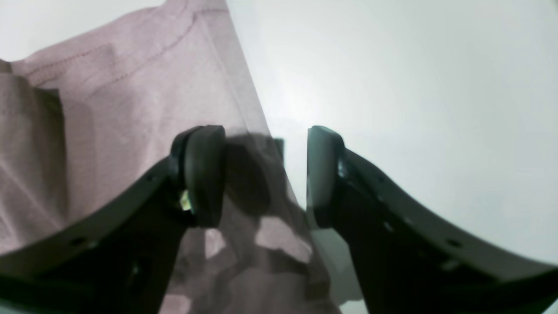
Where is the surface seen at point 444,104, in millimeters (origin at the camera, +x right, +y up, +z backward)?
(78, 25, -113)

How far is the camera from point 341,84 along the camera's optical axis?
0.372ft

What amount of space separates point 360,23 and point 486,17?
0.058m

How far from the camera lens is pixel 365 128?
0.115 metres

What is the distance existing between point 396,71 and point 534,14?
0.222 feet

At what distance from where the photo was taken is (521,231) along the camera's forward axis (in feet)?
0.395

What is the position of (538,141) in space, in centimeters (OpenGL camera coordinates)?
(12.5, 0.8, -11.4)

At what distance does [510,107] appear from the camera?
0.113 m

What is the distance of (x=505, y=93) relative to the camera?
11.2 centimetres

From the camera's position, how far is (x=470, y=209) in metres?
0.119

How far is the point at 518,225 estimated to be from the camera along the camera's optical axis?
0.120 metres

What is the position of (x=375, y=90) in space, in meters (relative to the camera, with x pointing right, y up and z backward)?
(0.045, 0.031, -0.113)

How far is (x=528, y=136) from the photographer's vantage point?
0.114m

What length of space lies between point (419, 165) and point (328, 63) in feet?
0.217

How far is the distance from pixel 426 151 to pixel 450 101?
0.026 metres

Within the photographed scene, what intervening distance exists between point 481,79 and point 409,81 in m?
0.034

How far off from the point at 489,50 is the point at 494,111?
1.12 inches

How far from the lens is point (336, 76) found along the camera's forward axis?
4.45 inches
